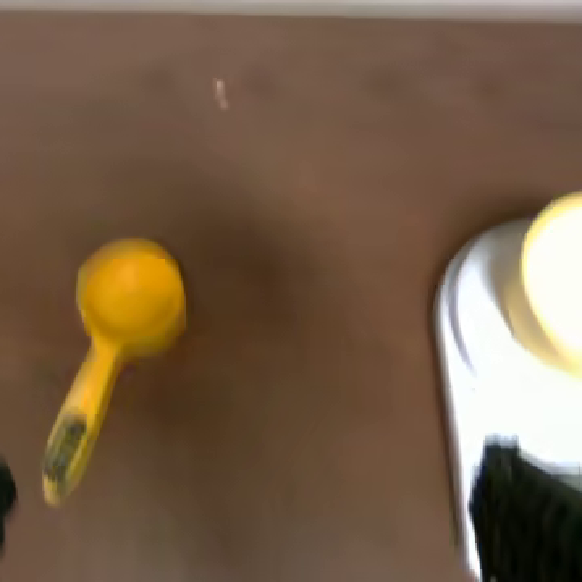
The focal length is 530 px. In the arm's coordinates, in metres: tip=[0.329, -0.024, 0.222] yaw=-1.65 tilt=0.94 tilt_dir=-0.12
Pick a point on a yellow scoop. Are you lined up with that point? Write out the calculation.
Yellow scoop: pixel (96, 375)
Going straight down, the gripper lands at: (218, 535)
Gap right in the image ~ -0.079 m
Gap up in the image ~ 0.088 m
Image right, in the arm's axes = (cos(yaw), sin(yaw)) = (cos(-1.65), sin(-1.65)) = (-0.079, -0.997)
Image up, in the arm's axes = (-sin(yaw), cos(yaw)) = (0.997, -0.079)
Move = gap right * image right + gap up * image up = -0.079 * (-0.079, -0.997) + 0.088 * (0.997, -0.079) = (0.094, 0.072) m
Target = tip + move = (0.329, -0.024) + (0.094, 0.072) = (0.423, 0.048) m
Distance to move = sqrt(0.094**2 + 0.072**2) = 0.118 m
Lined up (within 0.02 m)? 0.118 >= 0.02, so no
